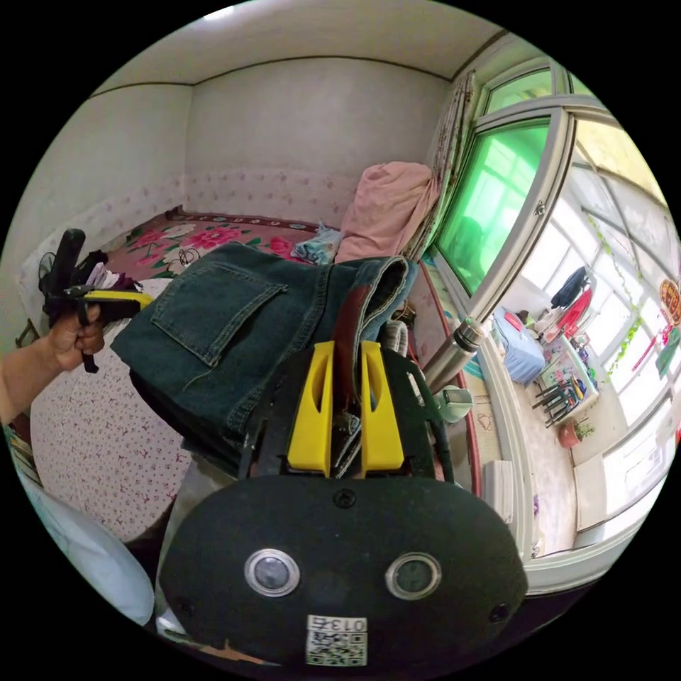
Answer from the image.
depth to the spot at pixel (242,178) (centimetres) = 177.1
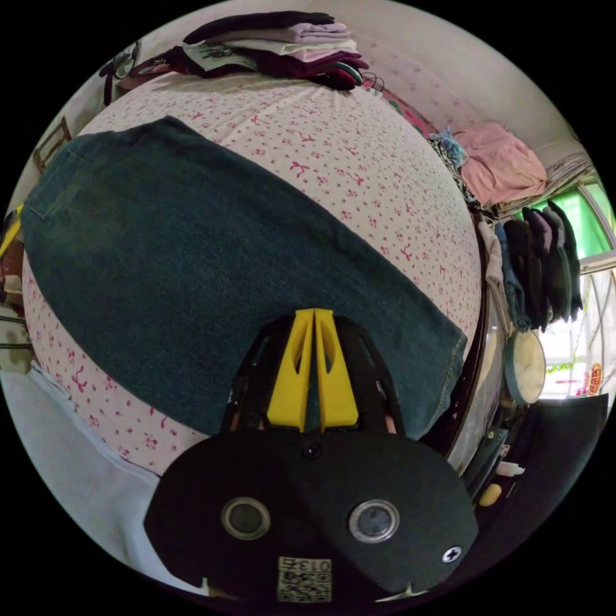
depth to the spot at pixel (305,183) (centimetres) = 20.3
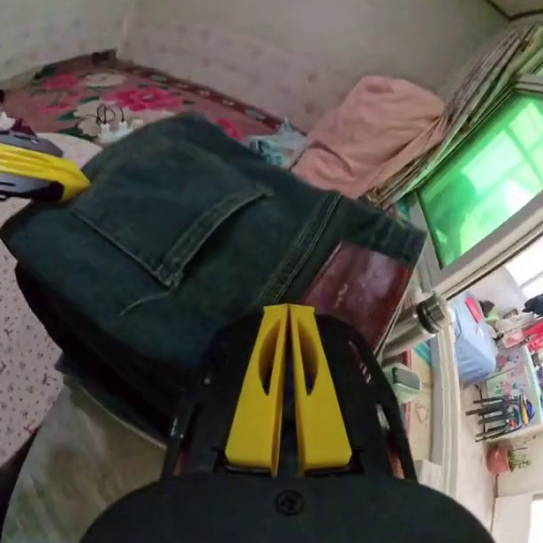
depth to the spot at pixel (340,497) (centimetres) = 3.7
